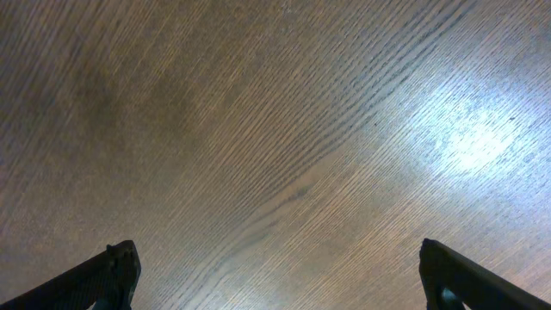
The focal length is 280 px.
From the lens, point (280, 81) is about 19.3 cm away.
Point (547, 137) has a depth from the camera of 21.3 cm.
The photo places point (487, 35) at a depth of 18.7 cm.
